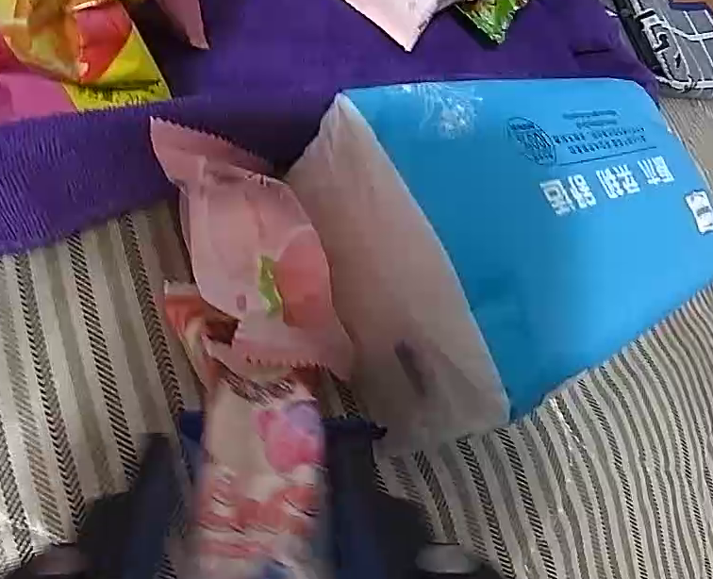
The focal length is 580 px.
How far does the surface at <168, 198> lie from the point of view of this shot in millimetres? Format: JSON -> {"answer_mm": 164}
Which object has the greater depth, the surface at <107, 210> or the surface at <494, 359>? Format: JSON -> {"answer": "surface at <107, 210>"}
Identify the one closer to the camera: the surface at <131, 184> or the surface at <300, 468>. Format: JSON -> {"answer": "surface at <300, 468>"}
What's the straight distance from the surface at <168, 198> over to the surface at <107, 210> in millimetres? Format: JSON -> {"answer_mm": 23}
